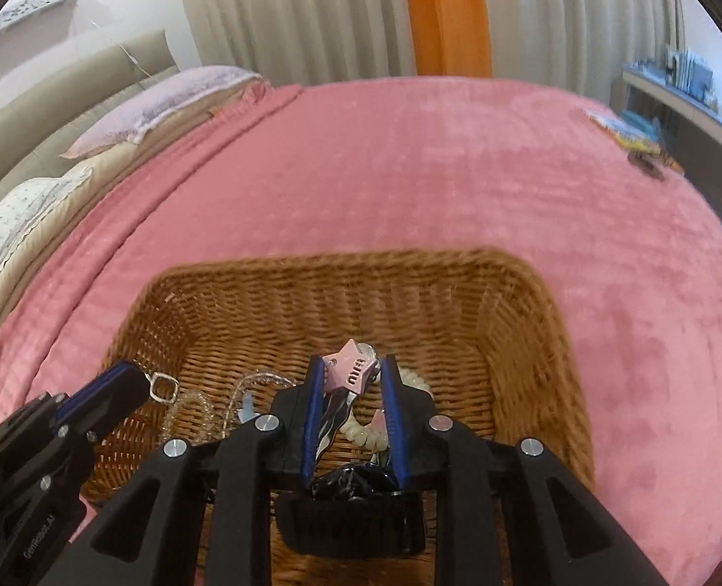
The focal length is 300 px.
front-most of the basket seen at (527, 328), the surface at (208, 118) = basket seen at (527, 328)
front-most of the surface at (146, 347), the pink clip seen at (350, 367) = pink clip seen at (350, 367)
front-most of the surface at (192, 360), the surface at (336, 264) = surface at (336, 264)
front-most of the surface at (374, 433), the surface at (541, 221) = surface at (374, 433)
